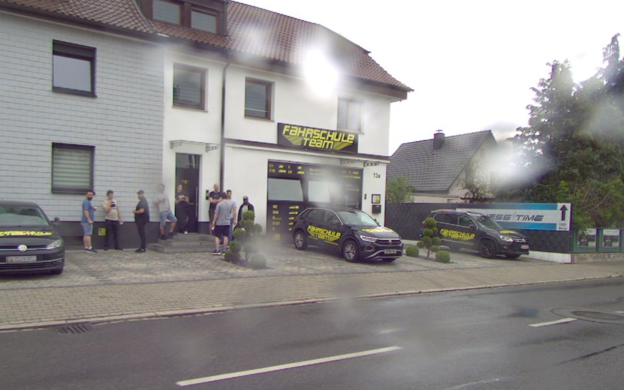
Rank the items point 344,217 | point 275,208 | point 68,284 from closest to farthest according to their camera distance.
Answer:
point 68,284 → point 344,217 → point 275,208

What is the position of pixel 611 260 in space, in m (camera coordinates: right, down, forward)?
(11.45, 2.48, 20.46)

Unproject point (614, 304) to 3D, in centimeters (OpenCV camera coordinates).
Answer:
(596, 210, 1049)

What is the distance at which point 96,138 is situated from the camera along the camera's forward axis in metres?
14.5

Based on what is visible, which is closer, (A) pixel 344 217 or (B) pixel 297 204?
(A) pixel 344 217

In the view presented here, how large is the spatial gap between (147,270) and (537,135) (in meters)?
18.5

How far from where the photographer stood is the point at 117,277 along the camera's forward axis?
958cm

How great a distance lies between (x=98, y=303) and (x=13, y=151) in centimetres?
792

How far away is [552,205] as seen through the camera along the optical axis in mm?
20514

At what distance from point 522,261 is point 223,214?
34.4ft

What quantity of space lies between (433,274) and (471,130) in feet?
103

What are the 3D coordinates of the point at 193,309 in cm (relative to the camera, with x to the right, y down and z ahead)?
(-195, 182, 789)

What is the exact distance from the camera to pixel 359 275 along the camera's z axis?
479 inches

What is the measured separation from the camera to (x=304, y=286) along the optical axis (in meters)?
10.2

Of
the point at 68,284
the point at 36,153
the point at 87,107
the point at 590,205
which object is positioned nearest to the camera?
the point at 68,284

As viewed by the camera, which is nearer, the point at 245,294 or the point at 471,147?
the point at 245,294

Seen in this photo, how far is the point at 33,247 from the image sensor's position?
8.93 m

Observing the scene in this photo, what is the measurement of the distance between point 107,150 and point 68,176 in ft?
4.50

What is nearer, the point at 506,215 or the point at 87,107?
the point at 87,107

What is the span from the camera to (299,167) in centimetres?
1920

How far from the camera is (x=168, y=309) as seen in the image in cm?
771

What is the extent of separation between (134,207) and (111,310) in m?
7.27

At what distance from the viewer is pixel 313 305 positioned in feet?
28.5
